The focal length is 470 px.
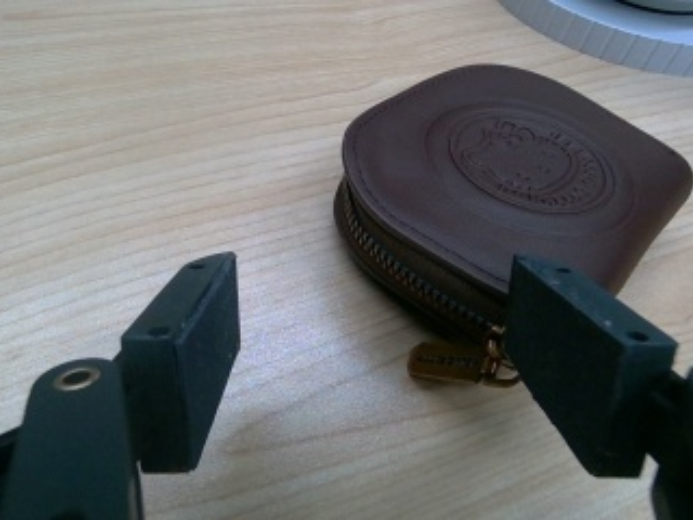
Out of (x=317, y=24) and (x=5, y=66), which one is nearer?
(x=5, y=66)

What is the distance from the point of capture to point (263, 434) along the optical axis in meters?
0.118

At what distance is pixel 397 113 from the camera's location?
14.9 cm

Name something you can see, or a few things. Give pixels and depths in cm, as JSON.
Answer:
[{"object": "pouch", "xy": [505, 178], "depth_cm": 13.9}]

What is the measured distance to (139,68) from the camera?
199 millimetres

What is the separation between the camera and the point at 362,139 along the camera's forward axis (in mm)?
141

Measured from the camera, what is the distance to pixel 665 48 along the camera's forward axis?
0.231 metres

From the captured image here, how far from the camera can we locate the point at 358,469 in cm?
11.7

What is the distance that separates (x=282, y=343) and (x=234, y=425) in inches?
1.01

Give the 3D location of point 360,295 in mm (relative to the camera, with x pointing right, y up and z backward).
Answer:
(4, -11, -145)

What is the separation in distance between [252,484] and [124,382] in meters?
0.057

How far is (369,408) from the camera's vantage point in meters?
0.126

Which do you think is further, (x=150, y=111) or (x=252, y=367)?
(x=150, y=111)

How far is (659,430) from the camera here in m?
0.067

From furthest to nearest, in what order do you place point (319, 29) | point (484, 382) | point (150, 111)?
1. point (319, 29)
2. point (150, 111)
3. point (484, 382)

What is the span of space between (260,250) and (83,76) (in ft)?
0.389

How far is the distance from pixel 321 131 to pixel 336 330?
0.087 metres

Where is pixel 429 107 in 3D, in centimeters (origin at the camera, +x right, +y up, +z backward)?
(2.7, 4.9, -15.3)
